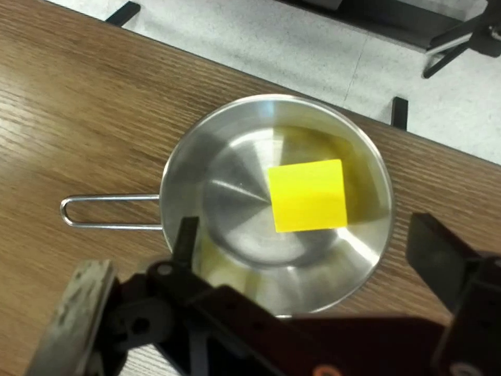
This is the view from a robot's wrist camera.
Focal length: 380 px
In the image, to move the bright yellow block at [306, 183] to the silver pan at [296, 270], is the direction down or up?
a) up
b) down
b)
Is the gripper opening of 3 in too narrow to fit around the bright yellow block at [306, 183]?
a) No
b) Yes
a)
